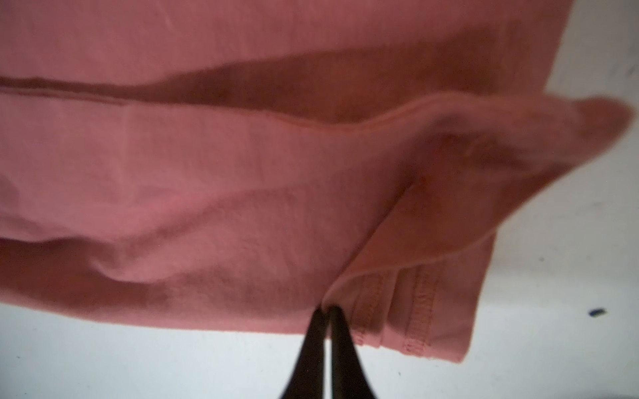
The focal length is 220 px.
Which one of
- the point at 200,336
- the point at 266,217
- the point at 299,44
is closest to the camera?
the point at 299,44

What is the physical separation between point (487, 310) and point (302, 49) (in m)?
0.124

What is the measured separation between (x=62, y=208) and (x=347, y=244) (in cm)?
11.4

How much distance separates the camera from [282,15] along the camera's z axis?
0.208 ft

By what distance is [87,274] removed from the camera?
102 mm

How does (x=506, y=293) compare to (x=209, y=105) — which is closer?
(x=209, y=105)

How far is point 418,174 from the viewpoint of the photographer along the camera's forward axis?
0.080 meters

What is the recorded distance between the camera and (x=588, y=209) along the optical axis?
79 millimetres

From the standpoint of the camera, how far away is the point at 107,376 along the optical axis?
153 millimetres

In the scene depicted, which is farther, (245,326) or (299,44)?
(245,326)

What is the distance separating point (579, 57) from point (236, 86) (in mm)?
101

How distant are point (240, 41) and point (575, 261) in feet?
0.467

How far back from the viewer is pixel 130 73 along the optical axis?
0.237 feet

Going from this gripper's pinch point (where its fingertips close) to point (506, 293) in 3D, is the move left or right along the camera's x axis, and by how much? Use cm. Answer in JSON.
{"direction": "right", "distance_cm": 7.8}

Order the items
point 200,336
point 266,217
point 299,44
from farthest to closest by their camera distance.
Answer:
point 200,336, point 266,217, point 299,44

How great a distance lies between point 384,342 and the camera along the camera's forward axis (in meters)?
0.092

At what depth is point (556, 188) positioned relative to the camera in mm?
78

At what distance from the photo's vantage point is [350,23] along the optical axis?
0.063m

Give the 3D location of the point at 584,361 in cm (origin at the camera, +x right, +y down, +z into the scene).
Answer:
(12.4, 7.3, 10.6)

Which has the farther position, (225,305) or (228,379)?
(228,379)

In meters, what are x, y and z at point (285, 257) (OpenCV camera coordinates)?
(-0.016, 0.024, 0.094)

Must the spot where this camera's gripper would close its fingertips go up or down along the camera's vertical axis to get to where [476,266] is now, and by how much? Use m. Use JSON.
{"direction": "up", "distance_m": 0.025}

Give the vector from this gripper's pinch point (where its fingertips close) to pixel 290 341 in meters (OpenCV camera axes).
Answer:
(-0.018, 0.023, 0.026)

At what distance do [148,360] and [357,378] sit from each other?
0.500 feet

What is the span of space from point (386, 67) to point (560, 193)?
74 mm

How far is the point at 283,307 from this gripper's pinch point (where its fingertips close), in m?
0.019

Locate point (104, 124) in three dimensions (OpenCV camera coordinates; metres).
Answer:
(-0.074, -0.023, 0.075)
